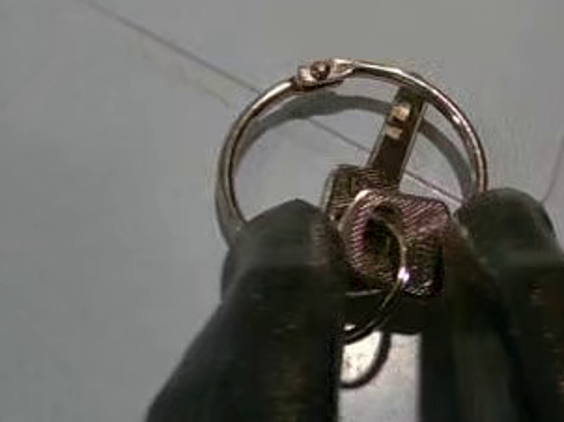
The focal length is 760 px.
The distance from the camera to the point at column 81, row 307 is 10.9 cm.
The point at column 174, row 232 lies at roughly 11.5 cm from the camera.
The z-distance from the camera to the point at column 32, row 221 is 11.6 cm.
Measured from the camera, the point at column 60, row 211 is 11.7 cm away.
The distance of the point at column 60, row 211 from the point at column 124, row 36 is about 3.6 cm.
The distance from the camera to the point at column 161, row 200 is 11.8 cm.
